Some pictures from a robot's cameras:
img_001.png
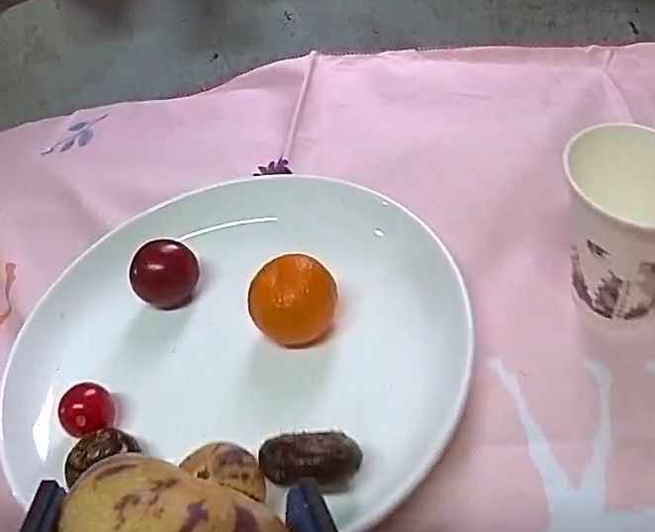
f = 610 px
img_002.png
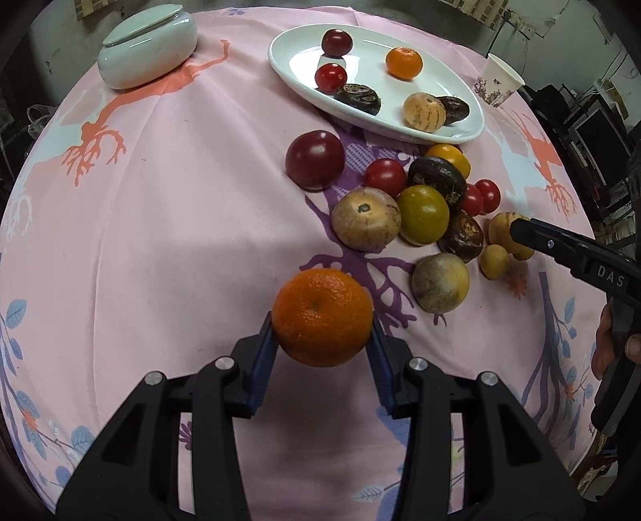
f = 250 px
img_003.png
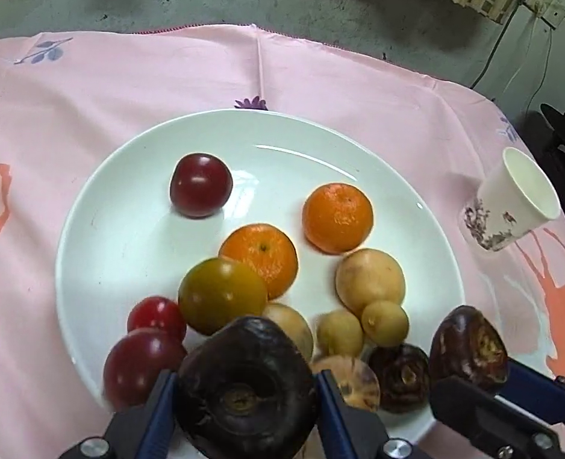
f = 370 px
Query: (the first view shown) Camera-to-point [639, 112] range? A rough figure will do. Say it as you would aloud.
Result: Fifteen inches
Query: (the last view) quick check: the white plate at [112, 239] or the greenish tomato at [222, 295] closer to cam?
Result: The greenish tomato
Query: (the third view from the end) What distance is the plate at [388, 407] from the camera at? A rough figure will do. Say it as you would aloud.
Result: Eleven inches
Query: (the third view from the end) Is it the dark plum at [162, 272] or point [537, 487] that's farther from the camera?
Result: The dark plum at [162, 272]
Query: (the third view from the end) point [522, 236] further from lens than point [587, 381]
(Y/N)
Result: Y
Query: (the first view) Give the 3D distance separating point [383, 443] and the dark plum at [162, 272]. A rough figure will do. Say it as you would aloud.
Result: Six inches
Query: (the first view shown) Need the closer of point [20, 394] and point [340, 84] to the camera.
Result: Point [20, 394]
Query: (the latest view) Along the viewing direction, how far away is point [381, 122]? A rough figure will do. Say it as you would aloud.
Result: Fourteen inches
